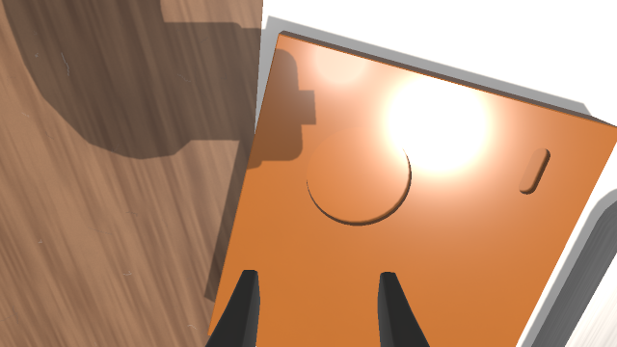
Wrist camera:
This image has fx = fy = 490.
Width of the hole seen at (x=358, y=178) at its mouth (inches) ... 1.9
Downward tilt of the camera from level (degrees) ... 71
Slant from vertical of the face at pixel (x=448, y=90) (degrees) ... 90
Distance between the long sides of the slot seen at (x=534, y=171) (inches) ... 0.3
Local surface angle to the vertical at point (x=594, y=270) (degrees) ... 0
